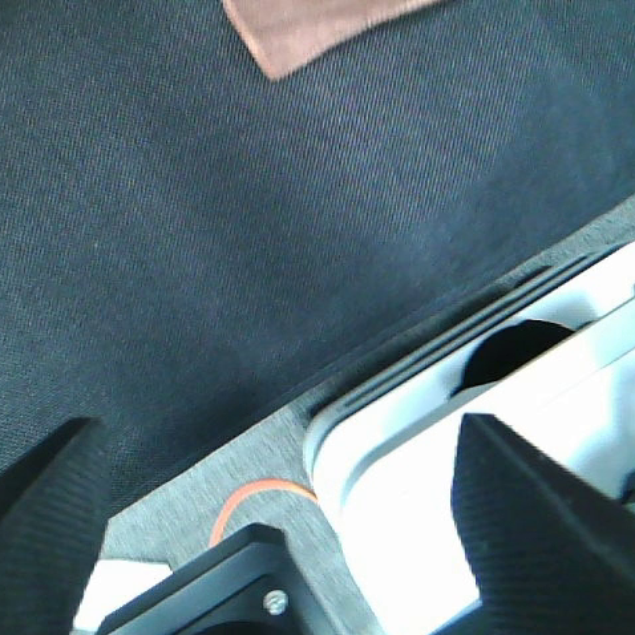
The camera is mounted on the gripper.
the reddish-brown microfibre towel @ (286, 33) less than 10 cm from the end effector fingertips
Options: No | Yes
No
